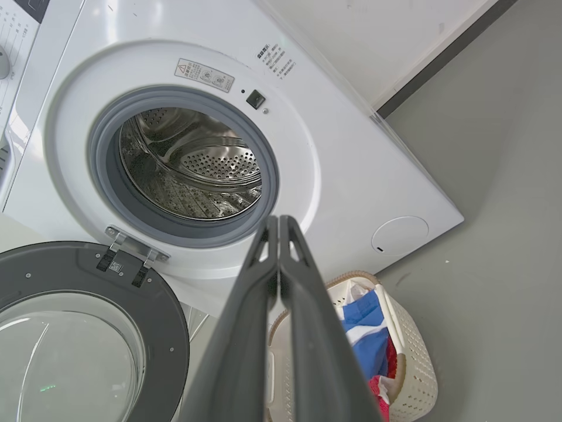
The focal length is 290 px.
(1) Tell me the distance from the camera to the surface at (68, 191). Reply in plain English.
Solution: The distance between the lens and the surface at (68, 191) is 53.4 cm.
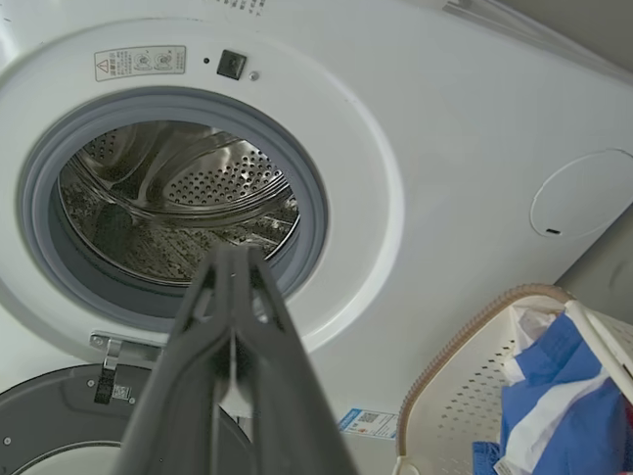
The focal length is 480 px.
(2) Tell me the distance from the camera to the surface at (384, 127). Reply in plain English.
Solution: The distance between the lens and the surface at (384, 127) is 45.9 cm.
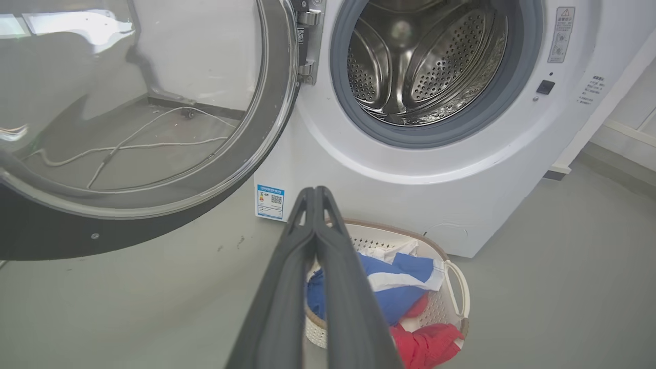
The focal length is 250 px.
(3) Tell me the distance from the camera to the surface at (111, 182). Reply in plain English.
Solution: The distance between the lens and the surface at (111, 182) is 26.2 cm.
